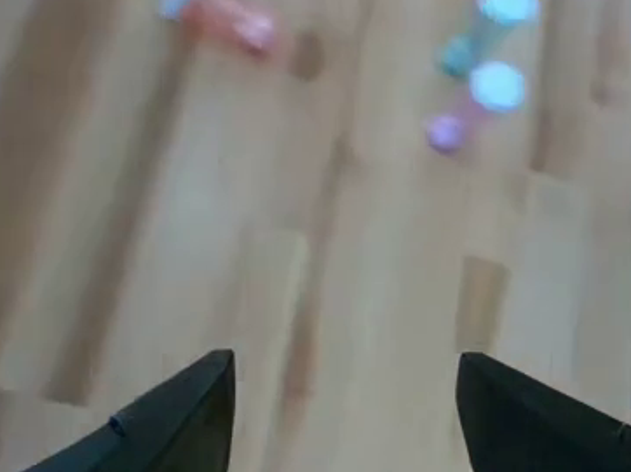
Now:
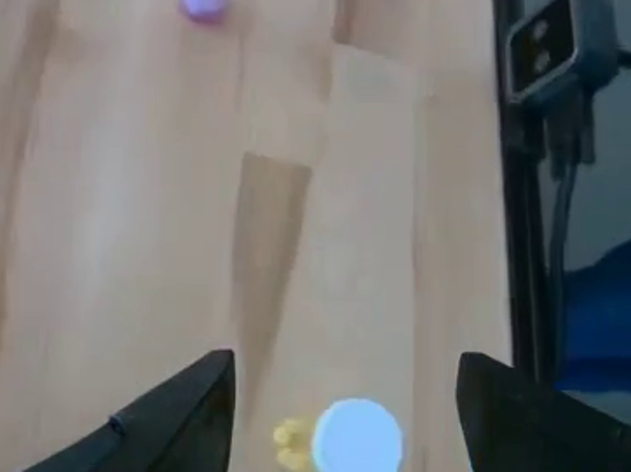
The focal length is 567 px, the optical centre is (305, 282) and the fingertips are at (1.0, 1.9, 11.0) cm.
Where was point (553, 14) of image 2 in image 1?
out of view
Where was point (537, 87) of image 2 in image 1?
out of view
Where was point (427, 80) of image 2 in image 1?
[593, 199]
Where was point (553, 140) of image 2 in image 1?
out of view
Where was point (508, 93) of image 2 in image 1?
out of view
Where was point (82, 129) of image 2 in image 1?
[362, 229]
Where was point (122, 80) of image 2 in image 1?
[389, 195]
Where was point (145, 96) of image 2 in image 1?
[403, 207]
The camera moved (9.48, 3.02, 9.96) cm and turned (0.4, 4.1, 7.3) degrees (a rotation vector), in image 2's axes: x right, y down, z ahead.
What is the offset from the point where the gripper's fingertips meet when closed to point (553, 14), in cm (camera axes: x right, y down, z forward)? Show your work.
Same point in image 1: out of view, so can't triangulate
Depth ≈ 26.7 cm
Right of the camera ≈ 11.8 cm
Down from the camera ≈ -12.8 cm
Offset = (right, down, depth) − fingertips = (11.8, -12.8, 26.7) − (1.0, 1.9, 11.0) = (10.8, -14.7, 15.7) cm
Between the fingers? no
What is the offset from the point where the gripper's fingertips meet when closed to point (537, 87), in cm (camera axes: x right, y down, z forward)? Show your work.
Same point in image 1: out of view, so can't triangulate
Depth ≈ 26.9 cm
Right of the camera = (x − centre x) × depth ÷ focal length = (537 − 305) × 26.9 ÷ 567 = 11.0 cm
Down from the camera = (y − centre y) × depth ÷ focal length = (87 − 282) × 26.9 ÷ 567 = -9.3 cm
Offset = (right, down, depth) − fingertips = (11.0, -9.3, 26.9) − (1.0, 1.9, 11.0) = (10.0, -11.2, 15.9) cm
Between the fingers? no
